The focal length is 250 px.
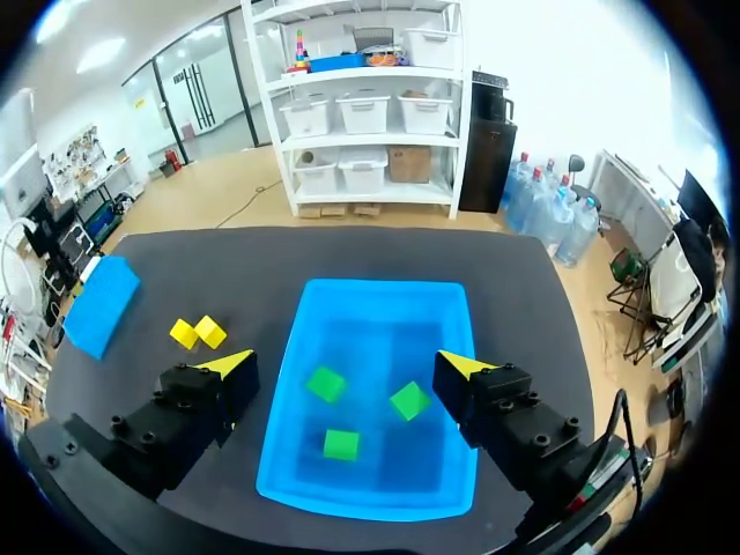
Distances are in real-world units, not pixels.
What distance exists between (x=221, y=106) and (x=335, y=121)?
96.66 inches

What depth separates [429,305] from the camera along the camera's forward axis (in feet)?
0.862

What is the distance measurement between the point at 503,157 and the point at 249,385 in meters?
1.637

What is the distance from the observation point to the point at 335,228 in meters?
0.435

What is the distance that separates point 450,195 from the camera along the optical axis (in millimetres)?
1440

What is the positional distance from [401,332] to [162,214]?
9.868 feet

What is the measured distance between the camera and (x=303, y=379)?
0.234 metres

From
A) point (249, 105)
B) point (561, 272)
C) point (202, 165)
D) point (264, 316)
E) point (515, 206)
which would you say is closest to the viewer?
point (264, 316)

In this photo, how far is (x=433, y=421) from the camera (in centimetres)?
21.0

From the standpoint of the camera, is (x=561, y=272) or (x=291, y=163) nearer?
(x=561, y=272)

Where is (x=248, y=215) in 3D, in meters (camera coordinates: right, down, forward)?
(-0.851, -0.429, 1.779)

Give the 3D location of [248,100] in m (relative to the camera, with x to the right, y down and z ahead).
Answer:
(-1.418, -2.245, 2.426)

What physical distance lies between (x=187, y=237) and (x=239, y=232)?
6.44 inches

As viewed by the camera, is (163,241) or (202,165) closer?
(163,241)

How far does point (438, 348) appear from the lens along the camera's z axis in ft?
0.866

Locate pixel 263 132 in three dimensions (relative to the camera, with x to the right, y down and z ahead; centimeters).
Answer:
(-125.8, -187.4, 278.6)

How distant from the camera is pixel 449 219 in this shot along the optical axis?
1505mm

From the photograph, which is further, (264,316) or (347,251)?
(347,251)

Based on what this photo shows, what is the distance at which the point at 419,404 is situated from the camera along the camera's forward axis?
0.653 feet

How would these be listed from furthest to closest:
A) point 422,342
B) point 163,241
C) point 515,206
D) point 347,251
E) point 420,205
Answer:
point 420,205, point 515,206, point 163,241, point 347,251, point 422,342

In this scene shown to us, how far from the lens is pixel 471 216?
1.507m

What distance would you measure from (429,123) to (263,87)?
95.7cm

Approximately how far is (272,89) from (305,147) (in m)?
0.425
